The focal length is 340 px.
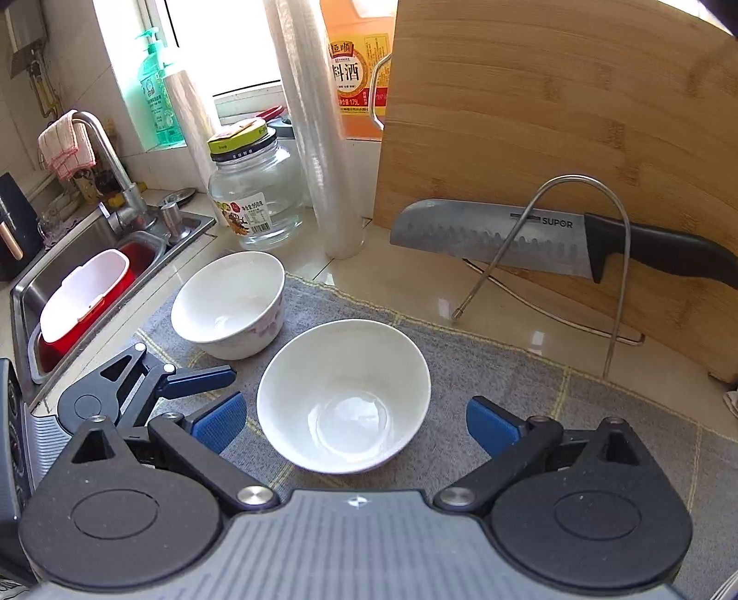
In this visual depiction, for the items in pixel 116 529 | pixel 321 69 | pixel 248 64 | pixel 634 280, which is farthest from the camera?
pixel 248 64

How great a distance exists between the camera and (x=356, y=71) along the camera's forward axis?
0.947 ft

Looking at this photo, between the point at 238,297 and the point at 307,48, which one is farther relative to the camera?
the point at 238,297

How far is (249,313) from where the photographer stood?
329mm

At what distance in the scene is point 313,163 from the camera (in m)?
0.302

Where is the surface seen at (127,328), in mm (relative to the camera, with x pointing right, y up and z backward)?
(-289, -16, -361)

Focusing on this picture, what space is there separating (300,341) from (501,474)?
191 millimetres

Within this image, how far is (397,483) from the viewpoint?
0.677ft

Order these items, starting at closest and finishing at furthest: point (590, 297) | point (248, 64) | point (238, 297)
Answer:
point (590, 297) → point (238, 297) → point (248, 64)

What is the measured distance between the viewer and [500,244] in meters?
0.239

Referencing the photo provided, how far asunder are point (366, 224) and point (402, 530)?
0.397m

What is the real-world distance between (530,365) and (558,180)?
144 mm

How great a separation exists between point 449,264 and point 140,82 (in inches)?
29.35

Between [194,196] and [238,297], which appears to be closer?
[238,297]

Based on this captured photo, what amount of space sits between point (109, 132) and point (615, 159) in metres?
0.996

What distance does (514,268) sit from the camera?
0.244 metres

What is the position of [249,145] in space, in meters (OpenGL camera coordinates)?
(-0.118, 0.187, -0.331)

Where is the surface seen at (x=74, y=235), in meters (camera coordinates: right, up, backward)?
(-0.797, 0.227, -0.701)

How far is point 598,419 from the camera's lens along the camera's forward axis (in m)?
0.202

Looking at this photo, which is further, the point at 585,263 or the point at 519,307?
the point at 519,307

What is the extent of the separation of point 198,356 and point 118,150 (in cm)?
78.0

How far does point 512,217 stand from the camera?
0.725 feet

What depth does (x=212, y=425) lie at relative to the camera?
3.95 inches
